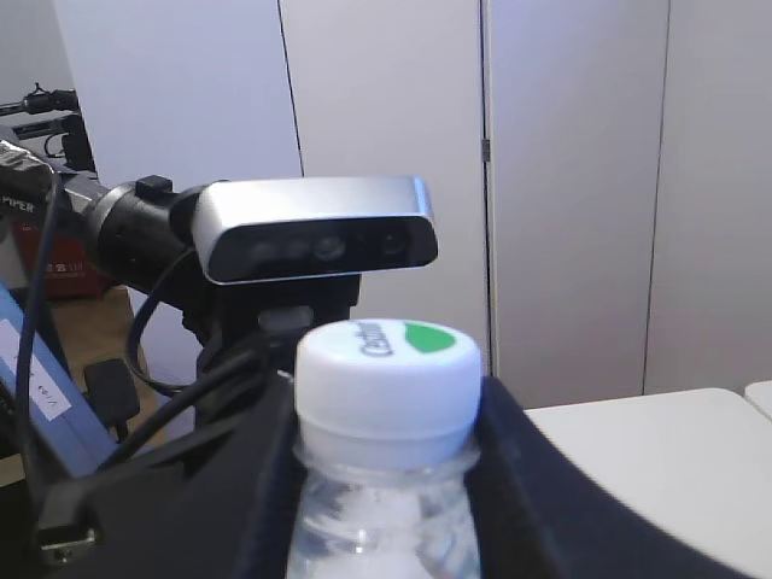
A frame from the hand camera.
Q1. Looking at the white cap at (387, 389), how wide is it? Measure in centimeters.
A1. 3

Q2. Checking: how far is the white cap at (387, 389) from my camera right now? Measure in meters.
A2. 0.09

